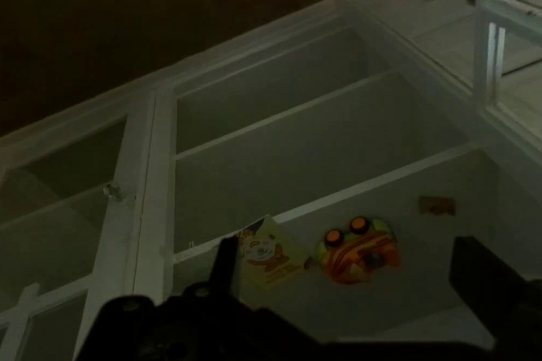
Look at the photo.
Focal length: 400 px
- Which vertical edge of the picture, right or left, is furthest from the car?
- left
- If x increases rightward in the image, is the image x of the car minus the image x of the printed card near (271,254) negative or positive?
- positive
